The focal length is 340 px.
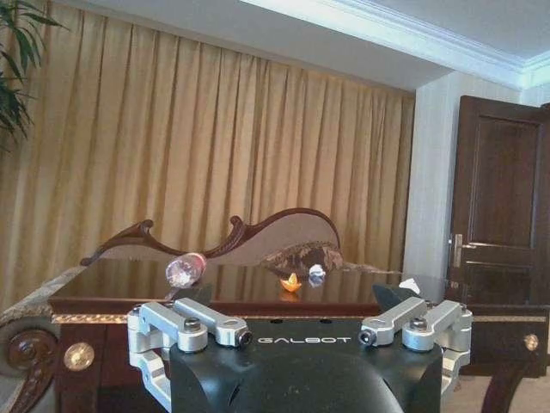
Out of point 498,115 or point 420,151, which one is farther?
point 420,151

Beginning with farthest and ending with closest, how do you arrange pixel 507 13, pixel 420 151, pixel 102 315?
pixel 420 151, pixel 507 13, pixel 102 315

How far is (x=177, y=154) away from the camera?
2.656 m

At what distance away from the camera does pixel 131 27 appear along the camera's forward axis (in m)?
2.547

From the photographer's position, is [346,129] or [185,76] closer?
[185,76]

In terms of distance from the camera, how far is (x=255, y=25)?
7.536 feet

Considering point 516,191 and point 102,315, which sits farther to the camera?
point 516,191

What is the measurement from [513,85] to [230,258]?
8.880 ft

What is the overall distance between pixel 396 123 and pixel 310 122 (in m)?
0.964

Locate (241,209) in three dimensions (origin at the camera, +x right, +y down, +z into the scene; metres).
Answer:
(-0.285, -0.014, 2.763)

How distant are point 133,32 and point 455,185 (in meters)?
2.663

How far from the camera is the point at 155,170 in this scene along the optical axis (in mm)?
2601

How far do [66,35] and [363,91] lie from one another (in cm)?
250.5

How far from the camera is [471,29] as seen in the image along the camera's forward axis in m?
2.448

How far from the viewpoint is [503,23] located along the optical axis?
2336mm

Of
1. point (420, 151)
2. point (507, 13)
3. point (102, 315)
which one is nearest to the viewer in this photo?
point (102, 315)

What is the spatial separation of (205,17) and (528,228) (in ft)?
9.093

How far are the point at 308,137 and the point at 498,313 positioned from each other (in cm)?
242.5

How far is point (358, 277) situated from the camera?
3.529ft

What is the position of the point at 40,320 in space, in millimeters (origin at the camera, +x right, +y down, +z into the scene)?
(-774, 360, 1105)

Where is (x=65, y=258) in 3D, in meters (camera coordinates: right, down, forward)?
(-1.514, 0.340, 2.419)

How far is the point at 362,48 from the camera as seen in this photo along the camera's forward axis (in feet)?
7.980

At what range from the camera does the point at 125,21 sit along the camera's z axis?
2534mm
